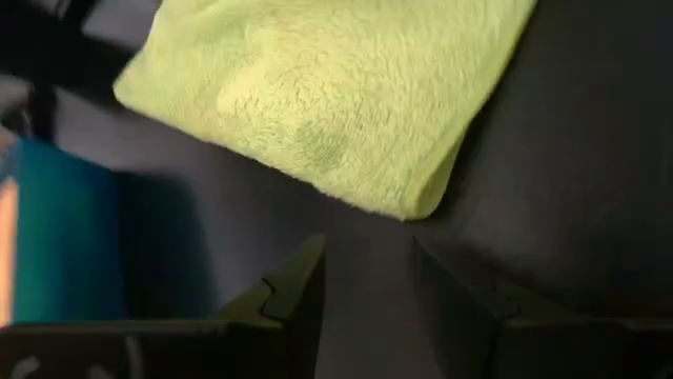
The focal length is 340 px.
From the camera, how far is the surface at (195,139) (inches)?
9.3 inches

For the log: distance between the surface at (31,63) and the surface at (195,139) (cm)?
33.5 centimeters

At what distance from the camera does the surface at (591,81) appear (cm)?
10.9 centimeters

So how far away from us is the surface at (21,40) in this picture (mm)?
383 millimeters

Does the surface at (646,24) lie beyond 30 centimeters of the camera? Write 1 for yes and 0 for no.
0

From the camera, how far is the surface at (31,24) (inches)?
15.2 inches

